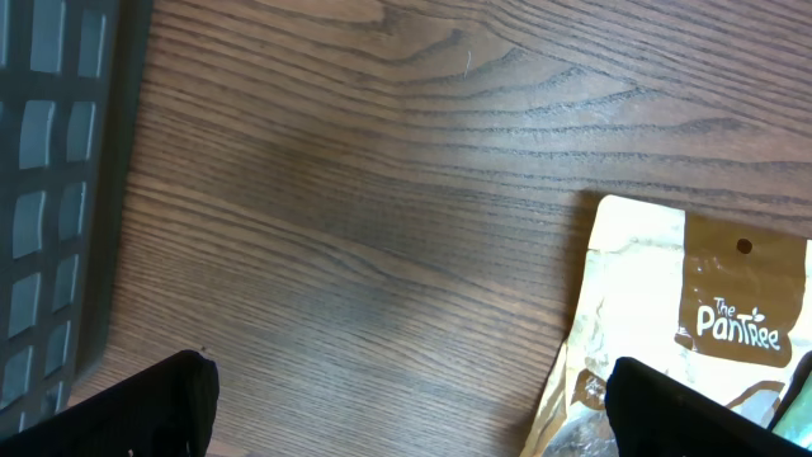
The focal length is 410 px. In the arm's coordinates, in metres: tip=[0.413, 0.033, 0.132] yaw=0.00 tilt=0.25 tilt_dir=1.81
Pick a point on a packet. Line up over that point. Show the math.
Packet: pixel (692, 300)
Spot straight below the gripper: (421, 237)
Gap right in the image ≈ 0.128 m
Gap up in the image ≈ -0.019 m
Image right, in the arm's axes = (cos(yaw), sin(yaw)) = (cos(0.00), sin(0.00)) = (1.000, 0.000)
Image up, in the arm's axes = (-sin(yaw), cos(yaw)) = (0.000, 1.000)
Move = gap right × image right + gap up × image up = 0.128 × (1.000, 0.000) + (-0.019) × (0.000, 1.000) = (0.128, -0.019) m
New position = tip + move = (0.413, 0.033) + (0.128, -0.019) = (0.541, 0.014) m
Distance to move = √(0.128² + (-0.019)²) = 0.129 m
Lined up already (within 0.02 m)? 0.129 ≥ 0.02, so no
